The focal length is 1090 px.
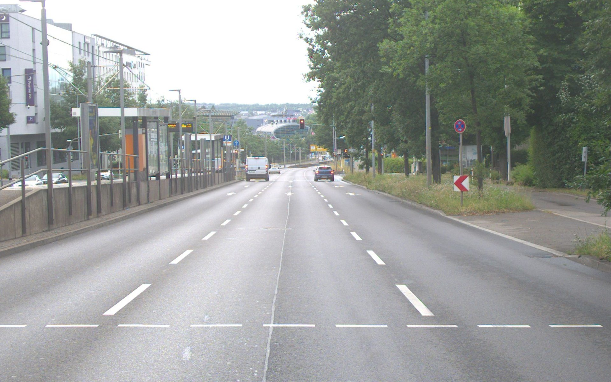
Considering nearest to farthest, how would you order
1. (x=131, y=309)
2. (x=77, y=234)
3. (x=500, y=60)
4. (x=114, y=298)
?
(x=131, y=309), (x=114, y=298), (x=77, y=234), (x=500, y=60)

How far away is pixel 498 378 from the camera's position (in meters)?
8.06

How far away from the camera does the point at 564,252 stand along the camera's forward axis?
779 inches

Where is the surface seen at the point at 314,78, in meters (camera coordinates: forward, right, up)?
(78.78, 0.79, 7.76)

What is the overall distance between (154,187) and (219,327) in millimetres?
30062

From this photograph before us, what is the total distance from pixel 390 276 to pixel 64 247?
307 inches

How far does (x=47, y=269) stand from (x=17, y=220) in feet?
16.9

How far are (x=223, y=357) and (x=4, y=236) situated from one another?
40.4ft

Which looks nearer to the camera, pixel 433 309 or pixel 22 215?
pixel 433 309

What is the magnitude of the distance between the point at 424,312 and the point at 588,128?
37.1 metres

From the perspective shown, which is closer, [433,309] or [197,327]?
[197,327]

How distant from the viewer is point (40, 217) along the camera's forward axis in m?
22.9

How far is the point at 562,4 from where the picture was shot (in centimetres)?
4788

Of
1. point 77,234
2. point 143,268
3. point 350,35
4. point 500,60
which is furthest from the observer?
point 350,35

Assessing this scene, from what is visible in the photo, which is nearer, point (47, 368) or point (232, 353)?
point (47, 368)

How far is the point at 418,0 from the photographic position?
44.9 metres

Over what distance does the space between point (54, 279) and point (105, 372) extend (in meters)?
6.86

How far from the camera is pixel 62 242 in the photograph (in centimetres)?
2224

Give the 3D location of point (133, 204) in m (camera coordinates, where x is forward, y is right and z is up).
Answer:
(35.35, -5.51, -0.56)

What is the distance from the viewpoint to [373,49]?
149ft

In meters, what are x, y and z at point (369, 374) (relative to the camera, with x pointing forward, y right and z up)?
(8.21, 0.50, -1.40)

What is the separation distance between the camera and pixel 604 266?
55.0 feet

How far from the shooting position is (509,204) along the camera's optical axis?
35425 mm
